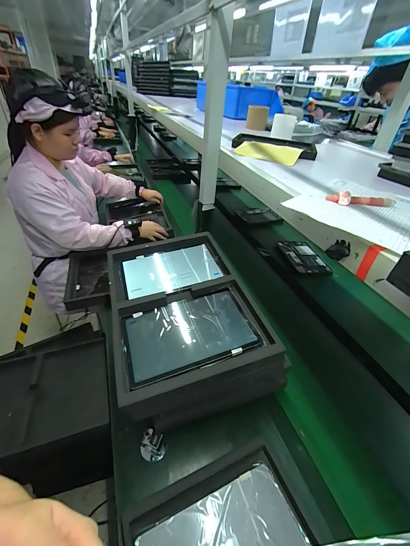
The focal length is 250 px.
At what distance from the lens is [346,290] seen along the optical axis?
1.097 m

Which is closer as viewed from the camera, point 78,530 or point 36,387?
point 78,530

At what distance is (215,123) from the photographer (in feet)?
2.455

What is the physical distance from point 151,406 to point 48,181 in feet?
3.131

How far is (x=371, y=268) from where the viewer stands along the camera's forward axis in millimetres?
335

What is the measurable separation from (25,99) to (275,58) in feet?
5.856

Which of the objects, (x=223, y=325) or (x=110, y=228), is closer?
(x=223, y=325)

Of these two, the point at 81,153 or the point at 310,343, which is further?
the point at 81,153

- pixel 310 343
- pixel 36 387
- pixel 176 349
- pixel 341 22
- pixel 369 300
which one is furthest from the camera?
pixel 341 22

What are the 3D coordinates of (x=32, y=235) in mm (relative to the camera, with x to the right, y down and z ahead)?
(-714, -154, 1036)

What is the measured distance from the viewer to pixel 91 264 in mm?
989

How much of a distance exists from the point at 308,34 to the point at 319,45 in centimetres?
18.8

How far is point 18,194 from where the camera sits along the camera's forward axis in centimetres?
92.9

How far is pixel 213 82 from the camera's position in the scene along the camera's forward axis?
2.242ft

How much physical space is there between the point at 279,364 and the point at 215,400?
0.461 ft

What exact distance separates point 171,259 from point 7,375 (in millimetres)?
625

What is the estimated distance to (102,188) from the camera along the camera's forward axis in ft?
4.482

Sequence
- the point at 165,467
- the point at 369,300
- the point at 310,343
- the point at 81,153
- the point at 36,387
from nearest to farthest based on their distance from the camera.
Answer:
the point at 165,467
the point at 36,387
the point at 310,343
the point at 369,300
the point at 81,153

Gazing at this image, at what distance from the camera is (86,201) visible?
44.21 inches

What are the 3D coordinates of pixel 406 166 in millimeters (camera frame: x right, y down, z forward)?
(491, -260, 609)

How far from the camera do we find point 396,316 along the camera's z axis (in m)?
0.995

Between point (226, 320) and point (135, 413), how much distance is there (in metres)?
0.233

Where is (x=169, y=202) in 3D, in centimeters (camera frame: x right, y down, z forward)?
(-23.2, -46.6, 165.5)
